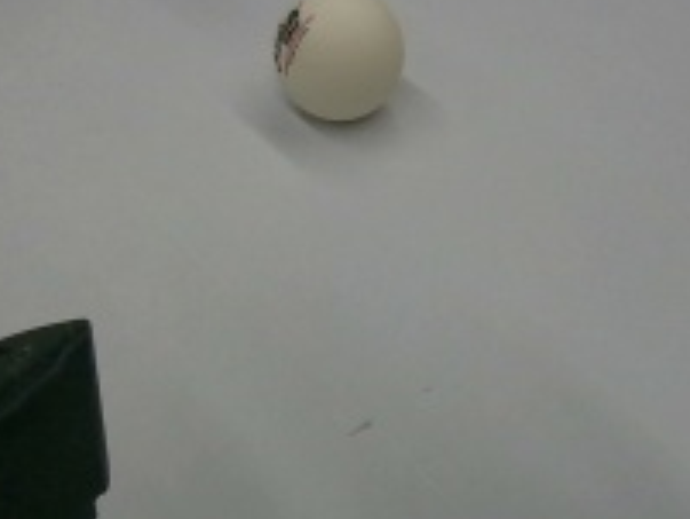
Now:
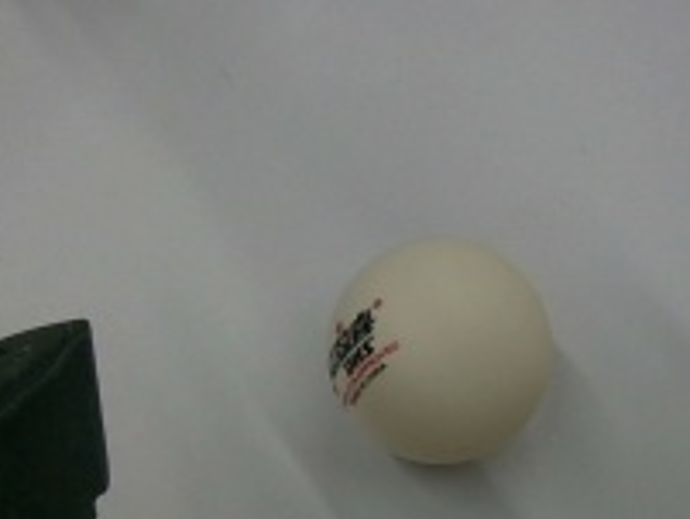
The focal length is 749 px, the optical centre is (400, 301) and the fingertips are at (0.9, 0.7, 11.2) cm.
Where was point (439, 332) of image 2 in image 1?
[340, 24]
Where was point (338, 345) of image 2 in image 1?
[280, 32]
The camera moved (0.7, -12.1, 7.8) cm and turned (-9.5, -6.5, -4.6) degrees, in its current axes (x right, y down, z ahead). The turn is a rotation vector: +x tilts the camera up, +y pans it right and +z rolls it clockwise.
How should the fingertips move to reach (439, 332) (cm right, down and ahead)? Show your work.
Match in image 1: (340, 24)
Lens distortion: small
With the camera's turn undone = (340, 24) rotated by (9.5, 6.5, 4.6) degrees = (453, -128)
Parallax in y = -128 - 332 = -460 px
Pixels from centre = -128 - 301 = -429 px
Depth = (focal length · move down - pixels from centre · move ahead) / parallax = (749 · (-12.1) - (-429) · 7.8) / (-460) = (-9062.9 - (-3346.2)) / (-460) = -5716.7 / (-460) = 12.4 cm
Right of the camera = (x - centre x) · depth / focal length = (439 - 400) · 12.4 / 749 = 0.6 cm
Down from the camera = (y - centre y) · depth / focal length = (332 - 301) · 12.4 / 749 = 0.5 cm
Offset = (right, down, depth) - fingertips = (0.6, 0.5, 12.4) - (0.9, 0.7, 11.2) = (-0.3, -0.2, 1.2) cm
Between the fingers? maybe
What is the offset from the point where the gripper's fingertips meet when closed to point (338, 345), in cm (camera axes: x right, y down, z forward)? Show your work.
Match in image 1: (280, 32)
Lens distortion: small
With the camera's turn undone = (280, 32) rotated by (9.5, 6.5, 4.6) degrees = (389, -121)
Parallax in y = -121 - 345 = -466 px
Pixels from centre = -121 - 301 = -422 px
Depth = (focal length · move down - pixels from centre · move ahead) / parallax = (749 · (-12.1) - (-422) · 7.8) / (-466) = (-9062.9 - (-3291.6)) / (-466) = -5771.3 / (-466) = 12.4 cm
Right of the camera = (x - centre x) · depth / focal length = (338 - 400) · 12.4 / 749 = -1.0 cm
Down from the camera = (y - centre y) · depth / focal length = (345 - 301) · 12.4 / 749 = 0.7 cm
Offset = (right, down, depth) - fingertips = (-1.0, 0.7, 12.4) - (0.9, 0.7, 11.2) = (-1.9, 0.0, 1.2) cm
Between the fingers? maybe
